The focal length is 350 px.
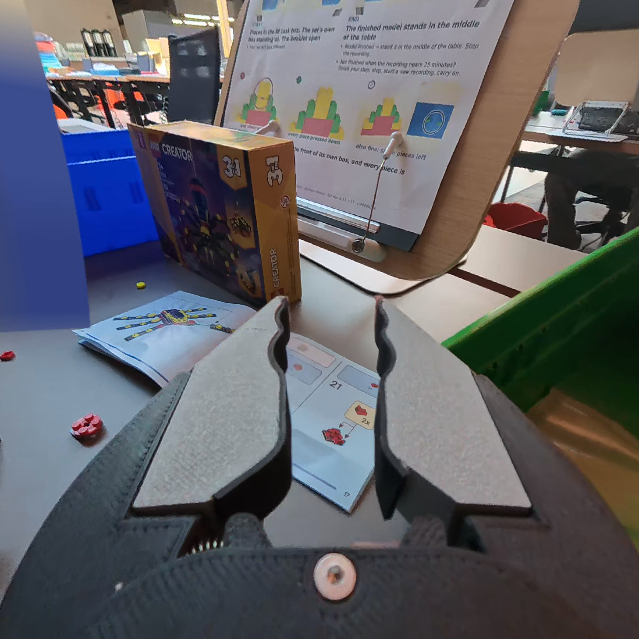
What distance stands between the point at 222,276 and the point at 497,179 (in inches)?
10.03

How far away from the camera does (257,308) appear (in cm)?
34.2

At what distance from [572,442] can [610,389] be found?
69 mm

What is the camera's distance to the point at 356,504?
0.18 metres

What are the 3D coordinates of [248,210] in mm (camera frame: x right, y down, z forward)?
(-55, -85, 283)

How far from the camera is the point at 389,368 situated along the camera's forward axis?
100 millimetres

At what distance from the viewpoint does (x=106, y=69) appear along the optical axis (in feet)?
14.22

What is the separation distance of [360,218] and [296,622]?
0.29 m

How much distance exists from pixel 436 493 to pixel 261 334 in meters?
0.07

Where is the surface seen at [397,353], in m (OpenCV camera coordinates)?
(0.022, 0.010, 0.100)

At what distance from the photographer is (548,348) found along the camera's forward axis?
0.677ft

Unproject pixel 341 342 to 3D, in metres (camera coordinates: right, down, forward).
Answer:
(0.019, 0.021, 0.299)

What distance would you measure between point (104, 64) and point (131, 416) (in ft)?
19.38

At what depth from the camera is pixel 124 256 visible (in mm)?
440

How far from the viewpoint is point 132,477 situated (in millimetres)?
67

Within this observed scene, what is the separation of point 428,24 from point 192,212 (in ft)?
0.81

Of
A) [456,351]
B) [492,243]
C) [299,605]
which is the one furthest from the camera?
[492,243]

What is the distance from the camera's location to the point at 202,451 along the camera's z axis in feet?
0.24

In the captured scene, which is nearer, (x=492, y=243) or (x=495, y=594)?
(x=495, y=594)

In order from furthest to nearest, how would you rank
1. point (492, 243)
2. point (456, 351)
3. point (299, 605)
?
point (492, 243) → point (456, 351) → point (299, 605)

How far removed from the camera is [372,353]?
28.7cm

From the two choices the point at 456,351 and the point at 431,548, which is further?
the point at 456,351
